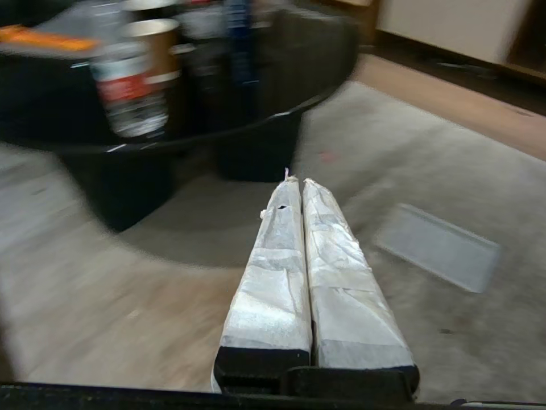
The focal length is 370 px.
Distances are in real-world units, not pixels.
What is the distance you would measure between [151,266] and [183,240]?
0.366 ft

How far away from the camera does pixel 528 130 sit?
1387mm

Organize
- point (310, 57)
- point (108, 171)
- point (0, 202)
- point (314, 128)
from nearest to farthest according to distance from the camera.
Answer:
point (310, 57), point (108, 171), point (0, 202), point (314, 128)

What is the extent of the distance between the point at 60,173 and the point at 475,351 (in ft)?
4.188

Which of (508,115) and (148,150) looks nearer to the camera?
(148,150)

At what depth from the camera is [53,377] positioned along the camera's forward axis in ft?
2.322

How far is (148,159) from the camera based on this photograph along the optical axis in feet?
3.116

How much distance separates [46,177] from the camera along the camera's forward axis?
3.922ft

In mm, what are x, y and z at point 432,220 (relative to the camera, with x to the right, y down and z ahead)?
(445, 45, 1037)

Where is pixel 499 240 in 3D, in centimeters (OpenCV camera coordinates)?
(60.1, 9.5, 98.3)

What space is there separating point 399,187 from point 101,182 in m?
0.847

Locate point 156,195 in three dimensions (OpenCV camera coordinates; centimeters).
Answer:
(-33.7, -2.8, 104.8)

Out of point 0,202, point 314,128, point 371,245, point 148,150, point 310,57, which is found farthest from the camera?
point 314,128

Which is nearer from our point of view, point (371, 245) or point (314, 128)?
point (371, 245)

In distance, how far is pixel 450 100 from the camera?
5.116ft

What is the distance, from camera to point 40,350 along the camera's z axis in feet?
2.514

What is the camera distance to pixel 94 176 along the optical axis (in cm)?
85.1

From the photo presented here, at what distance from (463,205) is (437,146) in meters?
0.305

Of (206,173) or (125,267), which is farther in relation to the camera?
(206,173)

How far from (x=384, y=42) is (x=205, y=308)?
71.25 inches

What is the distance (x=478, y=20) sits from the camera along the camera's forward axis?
1.553 metres

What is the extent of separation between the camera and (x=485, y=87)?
164.1 cm

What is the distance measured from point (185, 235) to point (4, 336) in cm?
46.3
